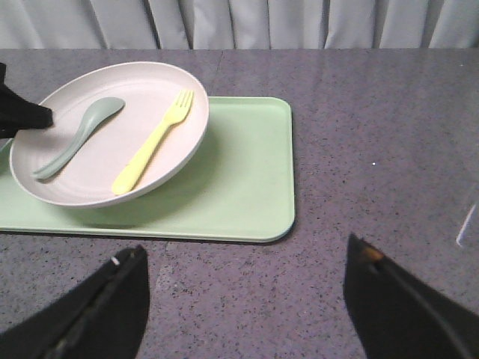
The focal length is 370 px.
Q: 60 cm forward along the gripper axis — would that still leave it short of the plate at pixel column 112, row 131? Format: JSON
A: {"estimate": false}
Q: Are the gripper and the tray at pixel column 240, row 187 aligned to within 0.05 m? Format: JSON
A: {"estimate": false}
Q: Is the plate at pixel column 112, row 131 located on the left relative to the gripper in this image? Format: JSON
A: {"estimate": true}
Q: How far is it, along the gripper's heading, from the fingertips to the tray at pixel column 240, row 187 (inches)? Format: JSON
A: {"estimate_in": 11.6}
